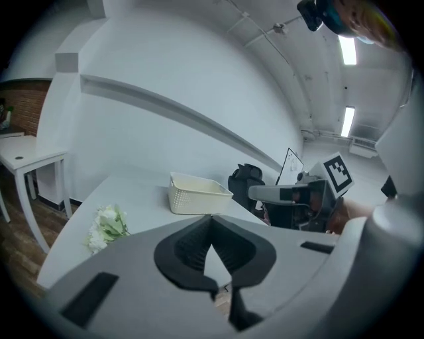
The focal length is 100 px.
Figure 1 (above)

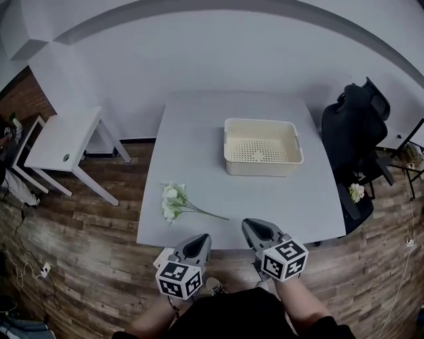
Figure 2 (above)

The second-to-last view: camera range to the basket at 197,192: 18.0 inches
